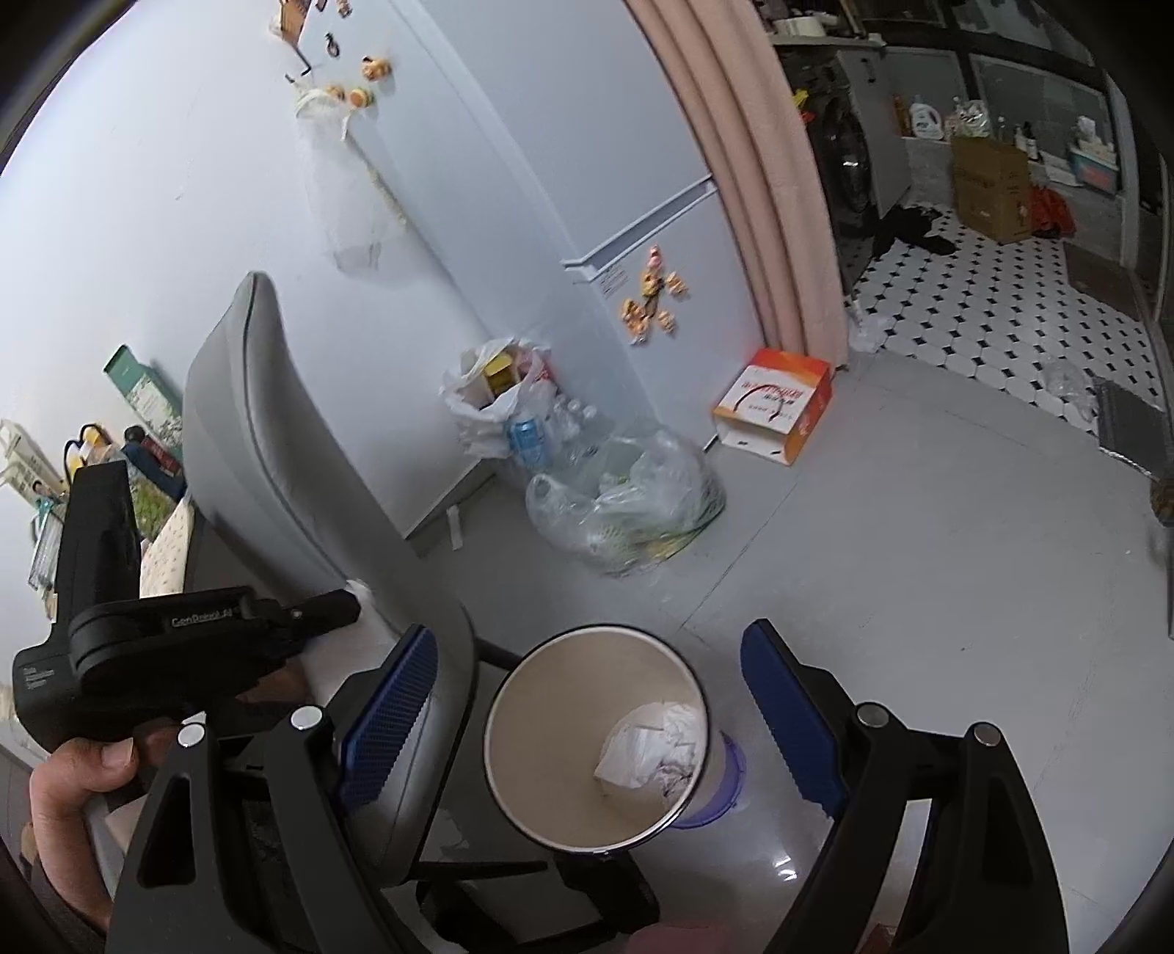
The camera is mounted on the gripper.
The orange box at x=776, y=402 sits, compared with the round bin at x=556, y=710, to the right in the photo.
The answer for where the white tissue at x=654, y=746 is vertically in the image relative to the plastic bag at x=646, y=494 is down.
Vertical direction in the photo, the round bin at x=556, y=710 to the orange box at x=776, y=402: up.
Compared with the orange box at x=776, y=402, the round bin at x=556, y=710 is, in distance from the camera, closer.
